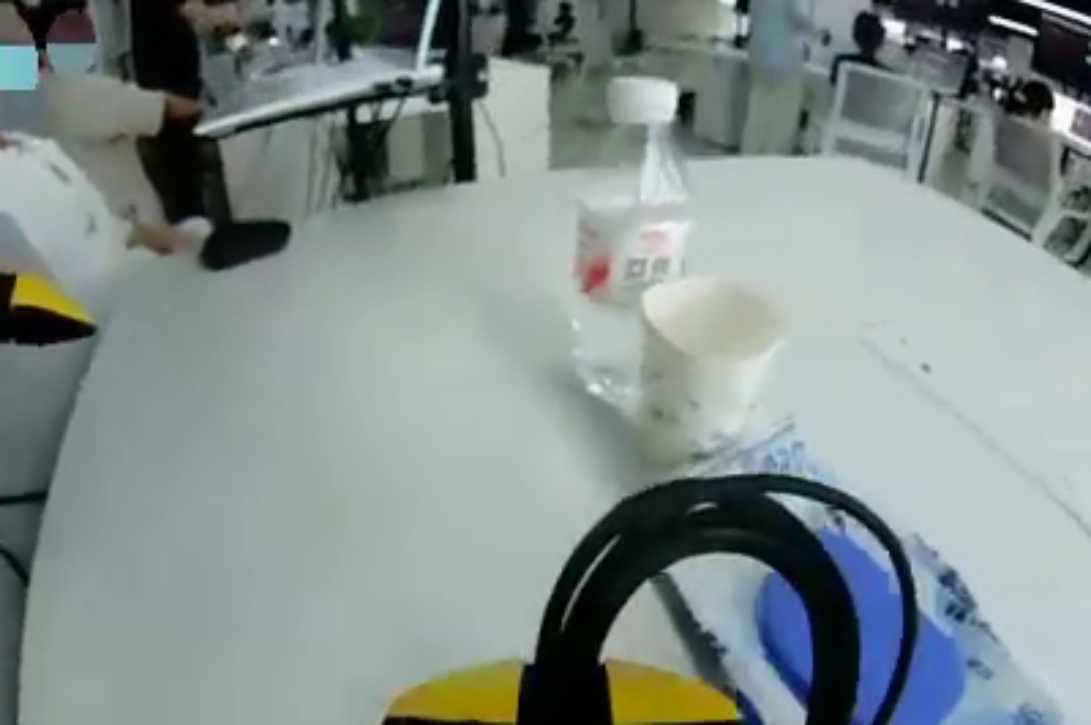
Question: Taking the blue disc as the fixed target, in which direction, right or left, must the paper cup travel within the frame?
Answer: right

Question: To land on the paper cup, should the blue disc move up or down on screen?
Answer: up

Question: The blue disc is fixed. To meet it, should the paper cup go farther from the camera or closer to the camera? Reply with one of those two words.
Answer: closer

